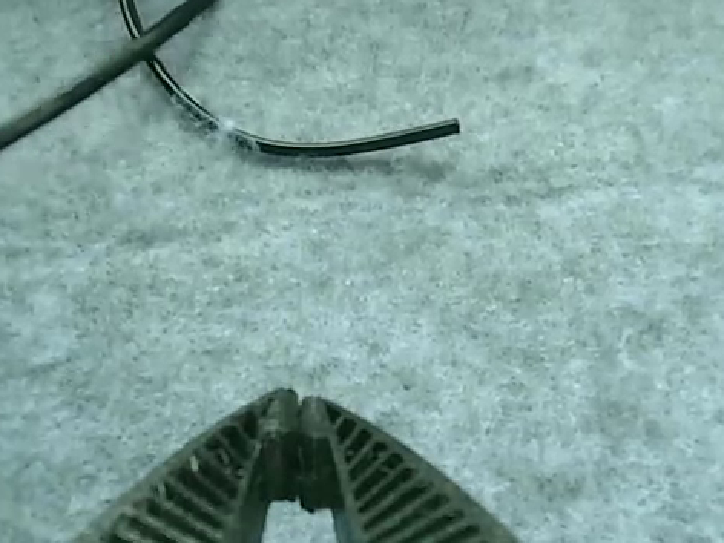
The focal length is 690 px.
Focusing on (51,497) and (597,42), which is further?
(597,42)

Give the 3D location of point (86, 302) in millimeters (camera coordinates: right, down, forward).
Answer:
(-66, 8, 165)

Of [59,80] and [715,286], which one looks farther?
[59,80]

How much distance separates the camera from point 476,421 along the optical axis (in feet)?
0.501

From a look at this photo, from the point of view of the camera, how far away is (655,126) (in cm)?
18.4

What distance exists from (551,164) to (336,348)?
0.074 meters

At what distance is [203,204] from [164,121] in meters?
0.029

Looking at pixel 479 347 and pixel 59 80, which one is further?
pixel 59 80

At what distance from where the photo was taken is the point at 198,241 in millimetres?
172

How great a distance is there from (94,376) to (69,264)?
0.030m

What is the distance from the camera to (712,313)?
0.532 feet

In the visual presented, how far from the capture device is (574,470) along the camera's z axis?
0.148m

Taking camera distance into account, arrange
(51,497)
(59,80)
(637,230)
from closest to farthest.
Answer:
(51,497)
(637,230)
(59,80)

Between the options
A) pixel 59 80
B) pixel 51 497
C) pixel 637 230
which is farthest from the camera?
pixel 59 80

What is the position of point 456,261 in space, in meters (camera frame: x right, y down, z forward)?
(0.023, -0.002, 0.169)

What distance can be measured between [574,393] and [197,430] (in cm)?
8.4

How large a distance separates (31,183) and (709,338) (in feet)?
0.559

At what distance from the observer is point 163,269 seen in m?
0.169

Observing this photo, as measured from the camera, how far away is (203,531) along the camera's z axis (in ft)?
0.288

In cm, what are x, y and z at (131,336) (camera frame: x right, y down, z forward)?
(-5.4, 1.5, 16.2)

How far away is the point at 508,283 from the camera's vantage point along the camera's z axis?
166 millimetres

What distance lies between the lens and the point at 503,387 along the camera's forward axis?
156 mm

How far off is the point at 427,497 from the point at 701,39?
16.1cm
